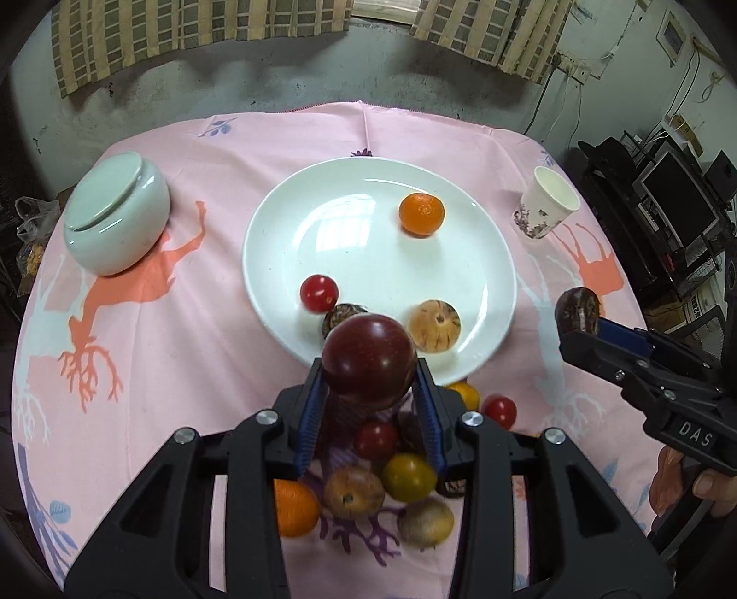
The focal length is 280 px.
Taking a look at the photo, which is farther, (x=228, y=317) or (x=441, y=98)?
(x=441, y=98)

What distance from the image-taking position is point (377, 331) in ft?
0.346

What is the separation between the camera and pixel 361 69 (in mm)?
658

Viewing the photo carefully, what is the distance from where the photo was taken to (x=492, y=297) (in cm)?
25.8

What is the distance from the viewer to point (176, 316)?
20.6 cm

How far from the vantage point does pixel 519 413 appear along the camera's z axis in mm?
222

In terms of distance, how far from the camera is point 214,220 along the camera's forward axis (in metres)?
0.255

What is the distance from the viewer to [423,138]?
0.380 meters

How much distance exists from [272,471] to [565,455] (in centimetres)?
8.1

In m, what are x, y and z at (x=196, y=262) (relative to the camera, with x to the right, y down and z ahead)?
(-0.165, -0.029, 0.236)

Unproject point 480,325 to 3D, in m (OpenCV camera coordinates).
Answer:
(0.102, 0.030, 0.243)

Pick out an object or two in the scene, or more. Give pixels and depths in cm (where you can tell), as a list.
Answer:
- pale green lidded bowl (115, 221)
- white plate (369, 203): 29.9 cm
- striped tan fruit (435, 325): 20.6 cm
- dark red plum (369, 357): 10.0 cm
- red cherry tomato (319, 293): 21.2 cm

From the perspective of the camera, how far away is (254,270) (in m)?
0.217

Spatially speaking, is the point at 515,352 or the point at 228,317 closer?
the point at 228,317

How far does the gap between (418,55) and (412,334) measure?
2.847 feet

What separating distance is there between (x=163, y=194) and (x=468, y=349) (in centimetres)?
33.6

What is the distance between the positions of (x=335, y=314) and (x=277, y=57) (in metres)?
0.811

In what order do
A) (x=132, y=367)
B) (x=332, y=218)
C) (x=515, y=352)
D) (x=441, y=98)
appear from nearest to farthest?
(x=132, y=367)
(x=515, y=352)
(x=332, y=218)
(x=441, y=98)
